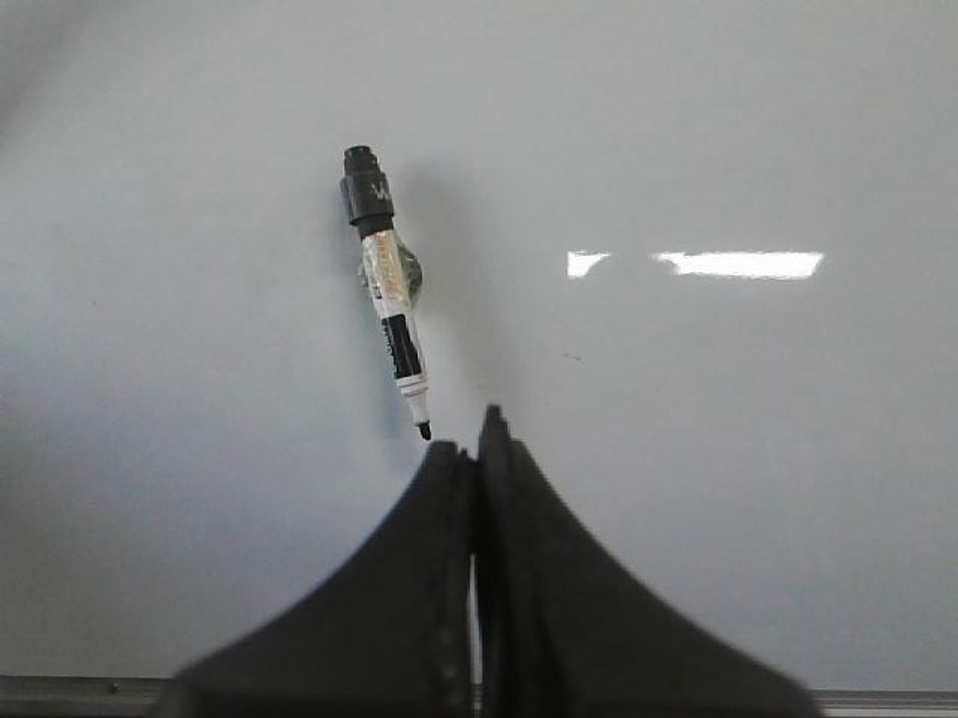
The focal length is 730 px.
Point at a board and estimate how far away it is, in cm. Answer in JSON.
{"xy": [720, 450], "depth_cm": 35.0}
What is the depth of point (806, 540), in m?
0.348
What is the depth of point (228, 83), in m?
0.364
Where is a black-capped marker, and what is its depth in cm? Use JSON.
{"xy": [389, 308], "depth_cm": 33.2}
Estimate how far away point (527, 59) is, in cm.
35.7
